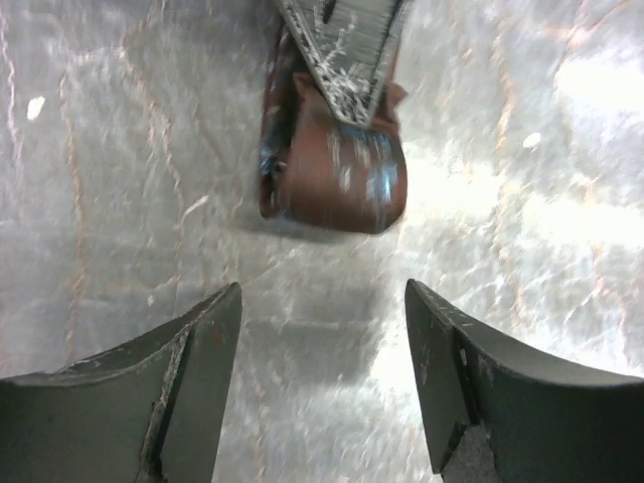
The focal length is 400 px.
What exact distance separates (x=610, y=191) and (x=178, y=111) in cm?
19.9

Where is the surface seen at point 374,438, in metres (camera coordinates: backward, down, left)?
(-0.170, 0.085, -0.020)

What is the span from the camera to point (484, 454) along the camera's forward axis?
0.077 m

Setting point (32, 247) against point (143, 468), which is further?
point (32, 247)

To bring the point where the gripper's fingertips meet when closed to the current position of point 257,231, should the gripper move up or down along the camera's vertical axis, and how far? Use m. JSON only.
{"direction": "up", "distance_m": 0.023}

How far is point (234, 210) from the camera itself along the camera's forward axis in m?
0.156

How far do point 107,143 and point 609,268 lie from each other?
229 millimetres

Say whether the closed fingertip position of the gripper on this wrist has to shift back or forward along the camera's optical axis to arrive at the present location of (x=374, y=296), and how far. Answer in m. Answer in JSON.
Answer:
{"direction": "forward", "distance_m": 0.019}

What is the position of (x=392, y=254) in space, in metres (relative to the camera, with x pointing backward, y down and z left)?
(-0.169, 0.005, -0.028)

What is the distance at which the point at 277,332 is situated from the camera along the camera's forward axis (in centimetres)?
16.1

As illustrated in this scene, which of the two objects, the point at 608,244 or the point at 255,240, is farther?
the point at 608,244

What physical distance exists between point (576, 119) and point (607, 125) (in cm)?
1.7

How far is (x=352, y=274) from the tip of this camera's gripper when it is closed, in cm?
2.1

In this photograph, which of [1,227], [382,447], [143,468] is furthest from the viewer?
[382,447]

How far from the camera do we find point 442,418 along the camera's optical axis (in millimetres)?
103

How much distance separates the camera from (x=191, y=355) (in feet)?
0.309

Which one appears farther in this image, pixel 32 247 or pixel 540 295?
pixel 540 295

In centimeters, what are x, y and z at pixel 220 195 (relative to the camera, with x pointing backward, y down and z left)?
(-15.5, -1.9, 4.2)

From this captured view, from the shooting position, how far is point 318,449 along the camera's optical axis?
0.544 feet

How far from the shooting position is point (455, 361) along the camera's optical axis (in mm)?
92

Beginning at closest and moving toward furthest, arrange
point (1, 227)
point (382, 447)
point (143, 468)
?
point (143, 468)
point (1, 227)
point (382, 447)

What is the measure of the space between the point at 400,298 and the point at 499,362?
0.308 feet

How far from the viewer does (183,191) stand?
0.153 m

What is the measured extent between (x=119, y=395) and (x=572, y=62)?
0.219 metres

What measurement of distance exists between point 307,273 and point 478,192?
84 mm

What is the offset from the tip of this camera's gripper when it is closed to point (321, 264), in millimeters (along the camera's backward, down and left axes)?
(-14, -10, 1)

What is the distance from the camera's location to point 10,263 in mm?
142
